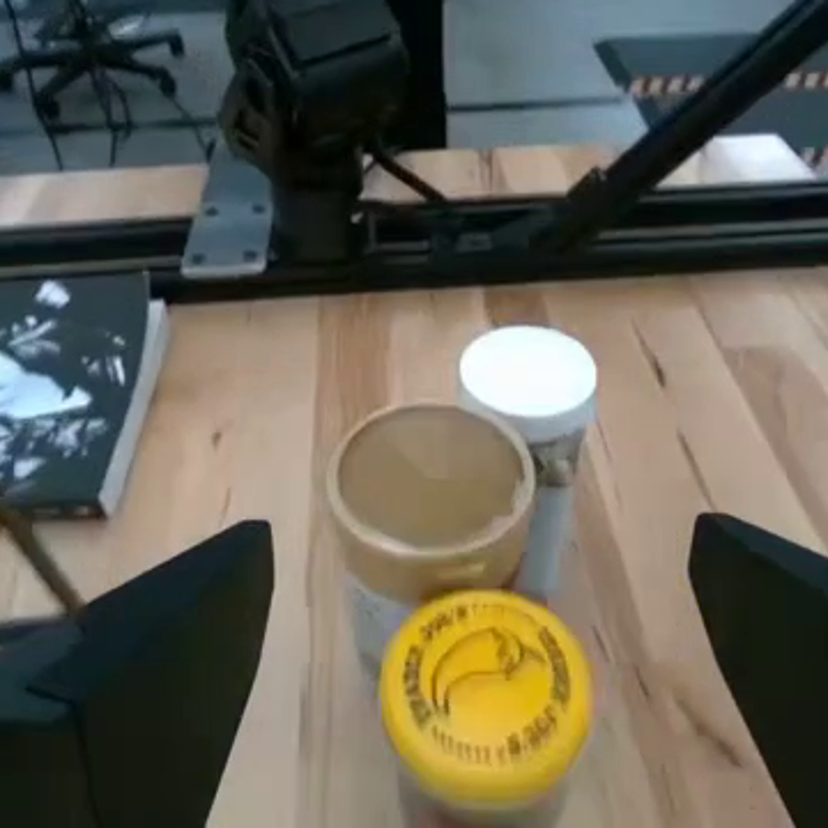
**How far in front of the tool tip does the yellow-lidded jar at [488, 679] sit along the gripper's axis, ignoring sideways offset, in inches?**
~1.6 in.

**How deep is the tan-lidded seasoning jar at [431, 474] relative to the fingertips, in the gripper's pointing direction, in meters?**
~0.098 m.

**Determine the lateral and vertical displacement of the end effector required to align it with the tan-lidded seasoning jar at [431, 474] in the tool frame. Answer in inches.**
Left by 0.3 in / down by 1.2 in.

